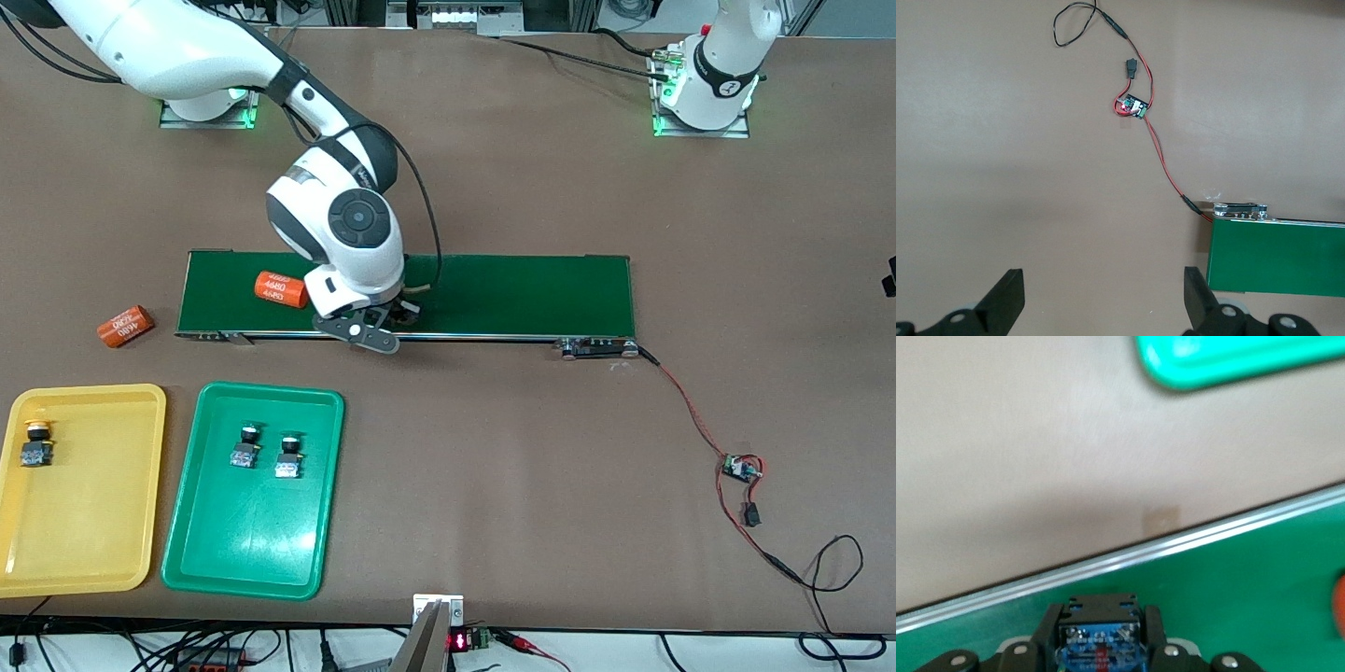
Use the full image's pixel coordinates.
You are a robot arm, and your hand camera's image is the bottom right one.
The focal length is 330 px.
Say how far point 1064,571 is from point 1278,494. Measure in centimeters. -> 17.4 cm
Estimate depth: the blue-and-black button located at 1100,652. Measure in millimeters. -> 132 mm
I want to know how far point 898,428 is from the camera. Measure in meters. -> 0.238 m
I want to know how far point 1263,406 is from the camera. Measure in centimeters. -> 24.5 cm
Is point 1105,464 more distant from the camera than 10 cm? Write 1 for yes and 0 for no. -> 1
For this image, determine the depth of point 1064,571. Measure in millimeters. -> 196 mm
